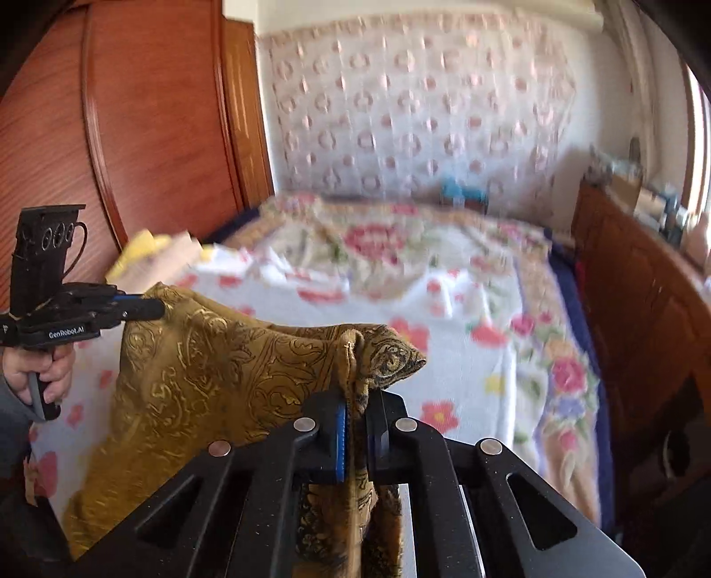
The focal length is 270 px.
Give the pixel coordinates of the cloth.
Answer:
(213, 369)

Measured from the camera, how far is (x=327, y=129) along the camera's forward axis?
5.698ft

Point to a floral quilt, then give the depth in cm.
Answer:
[378, 240], 101.5 cm

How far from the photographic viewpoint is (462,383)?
22.4 cm

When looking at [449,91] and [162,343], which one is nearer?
[162,343]

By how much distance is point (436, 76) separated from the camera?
124.8 cm

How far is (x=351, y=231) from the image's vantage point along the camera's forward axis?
3.573 feet

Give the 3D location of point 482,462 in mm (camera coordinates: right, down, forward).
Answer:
(36, 44, 61)

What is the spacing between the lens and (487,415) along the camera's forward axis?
0.195 m

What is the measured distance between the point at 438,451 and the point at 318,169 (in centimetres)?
221.5

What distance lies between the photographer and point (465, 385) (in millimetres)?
222

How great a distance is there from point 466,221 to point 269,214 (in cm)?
90.8

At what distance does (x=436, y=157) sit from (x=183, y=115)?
1.536 m

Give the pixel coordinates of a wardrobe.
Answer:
[133,133]

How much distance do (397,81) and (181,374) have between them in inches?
77.30

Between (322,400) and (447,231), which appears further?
(447,231)

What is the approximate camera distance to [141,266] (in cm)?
38.6

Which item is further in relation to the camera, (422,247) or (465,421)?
(422,247)

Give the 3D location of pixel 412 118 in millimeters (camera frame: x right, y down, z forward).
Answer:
(389, -1229, 1498)

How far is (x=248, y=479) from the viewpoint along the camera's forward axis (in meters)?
0.061
